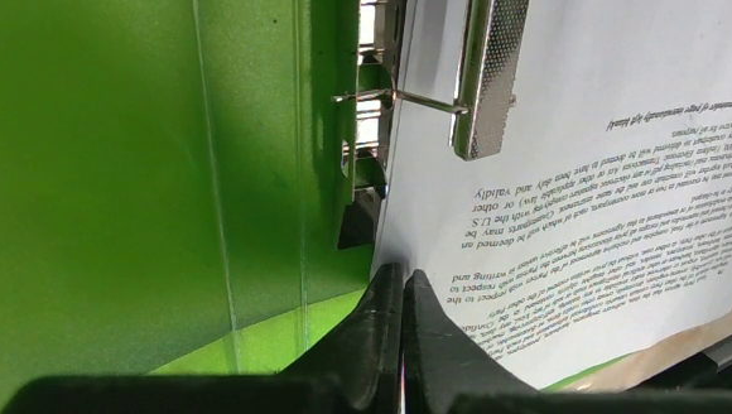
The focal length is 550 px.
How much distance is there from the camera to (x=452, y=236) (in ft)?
0.495

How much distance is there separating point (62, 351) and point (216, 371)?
37mm

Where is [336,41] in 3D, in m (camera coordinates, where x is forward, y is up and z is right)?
(0.111, 0.034, -0.006)

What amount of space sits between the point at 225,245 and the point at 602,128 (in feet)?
0.364

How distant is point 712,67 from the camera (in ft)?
0.546

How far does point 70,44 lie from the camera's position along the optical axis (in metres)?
0.092

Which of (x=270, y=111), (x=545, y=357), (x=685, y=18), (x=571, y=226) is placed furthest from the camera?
(x=545, y=357)

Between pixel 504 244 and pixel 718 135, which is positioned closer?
pixel 504 244

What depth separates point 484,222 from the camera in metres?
0.154

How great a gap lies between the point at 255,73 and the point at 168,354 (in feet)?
0.236

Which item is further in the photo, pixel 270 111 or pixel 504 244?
pixel 504 244

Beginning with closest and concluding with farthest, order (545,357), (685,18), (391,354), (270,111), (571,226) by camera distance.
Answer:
1. (391,354)
2. (270,111)
3. (685,18)
4. (571,226)
5. (545,357)

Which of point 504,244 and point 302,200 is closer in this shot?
point 302,200

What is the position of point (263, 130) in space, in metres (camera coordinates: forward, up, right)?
(0.115, 0.016, -0.021)

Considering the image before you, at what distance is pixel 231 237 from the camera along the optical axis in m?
0.125

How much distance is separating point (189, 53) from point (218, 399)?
81mm

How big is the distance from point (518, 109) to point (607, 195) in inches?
2.36

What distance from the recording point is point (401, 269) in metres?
0.142

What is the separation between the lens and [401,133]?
0.125 metres

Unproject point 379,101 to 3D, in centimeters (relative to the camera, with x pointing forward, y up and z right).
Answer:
(11.6, 2.2, 0.3)

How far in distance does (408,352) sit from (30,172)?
2.89 inches

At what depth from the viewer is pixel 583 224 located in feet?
0.584

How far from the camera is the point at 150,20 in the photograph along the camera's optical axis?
95mm
